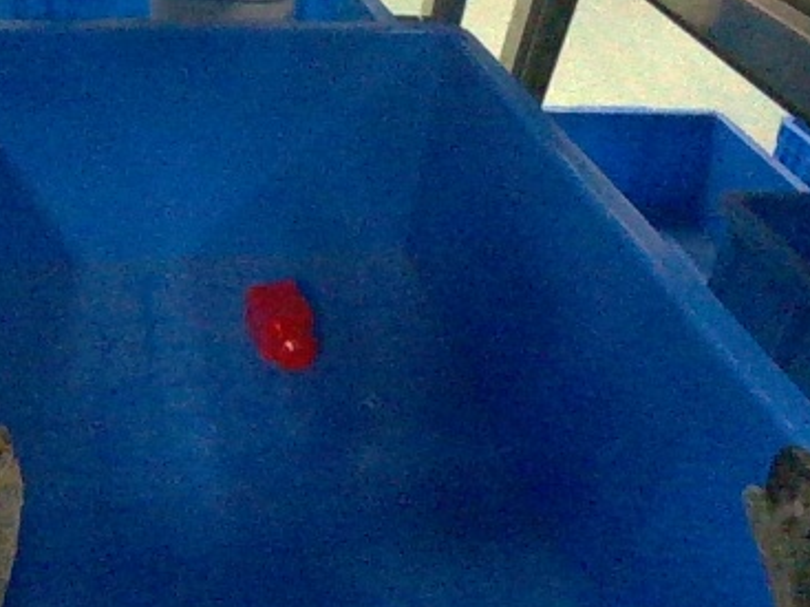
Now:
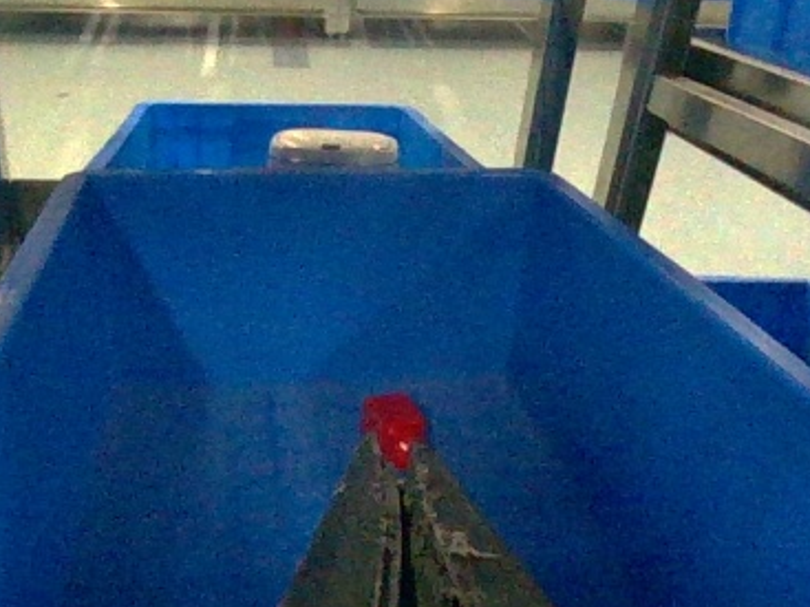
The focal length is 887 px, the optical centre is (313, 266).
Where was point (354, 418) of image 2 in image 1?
[238, 306]
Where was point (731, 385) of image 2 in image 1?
[641, 322]
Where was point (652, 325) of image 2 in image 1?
[560, 233]
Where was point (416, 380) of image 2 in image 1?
[306, 255]
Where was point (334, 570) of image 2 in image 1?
on the gripper
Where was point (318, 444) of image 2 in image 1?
[197, 335]
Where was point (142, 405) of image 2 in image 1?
[0, 290]
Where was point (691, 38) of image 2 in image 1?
out of view
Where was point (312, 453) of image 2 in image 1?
[190, 346]
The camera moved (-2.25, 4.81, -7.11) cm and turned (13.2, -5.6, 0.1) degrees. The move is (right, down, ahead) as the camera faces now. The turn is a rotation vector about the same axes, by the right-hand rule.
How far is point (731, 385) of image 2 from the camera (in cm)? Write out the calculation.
Match in image 1: (641, 322)
Lens distortion: small
Corrected for the turn = (641, 322) rotated by (-13.2, 5.6, -0.1) degrees = (761, 541)
Disparity in y = 541 − 385 = 156 px
Pixels from centre = 541 − 266 = 275 px
Depth = (focal length × move down − pixels from centre × move ahead) ÷ disparity = (887 × 4.81 − 275 × (-7.11)) ÷ 156 = (4266.47 − (-1955.25)) ÷ 156 = 6221.72 ÷ 156 = 39.9 cm
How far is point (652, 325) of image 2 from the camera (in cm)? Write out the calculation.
Match in image 1: (560, 233)
Lens distortion: small
Corrected for the turn = (560, 233) rotated by (-13.2, 5.6, -0.1) degrees = (662, 442)
Disparity in y = 442 − 325 = 117 px
Pixels from centre = 442 − 266 = 176 px
Depth = (focal length × move down − pixels from centre × move ahead) ÷ disparity = (887 × 4.81 − 176 × (-7.11)) ÷ 117 = (4266.47 − (-1251.36)) ÷ 117 = 5517.83 ÷ 117 = 47.2 cm
